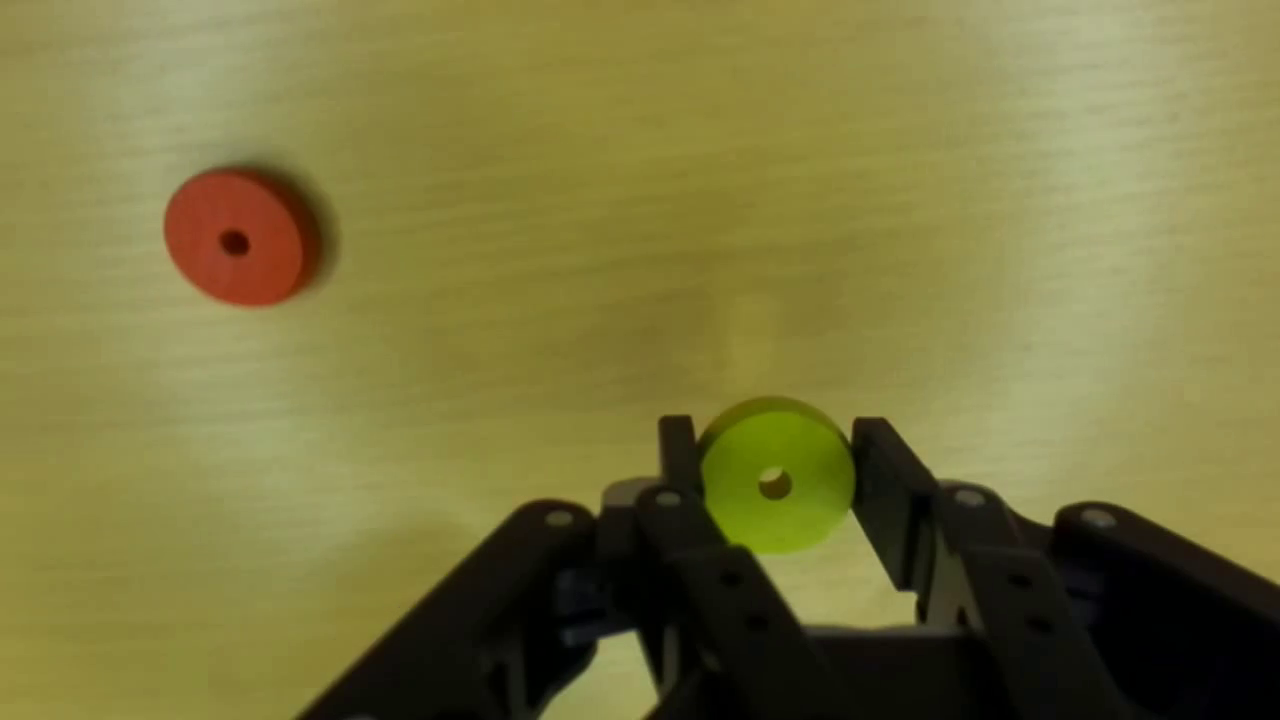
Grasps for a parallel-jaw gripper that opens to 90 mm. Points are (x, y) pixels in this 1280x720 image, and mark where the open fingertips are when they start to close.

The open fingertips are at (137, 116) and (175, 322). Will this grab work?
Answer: No

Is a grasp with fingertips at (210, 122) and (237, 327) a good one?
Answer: Yes

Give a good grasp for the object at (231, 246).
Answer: [[185, 129], [308, 331]]

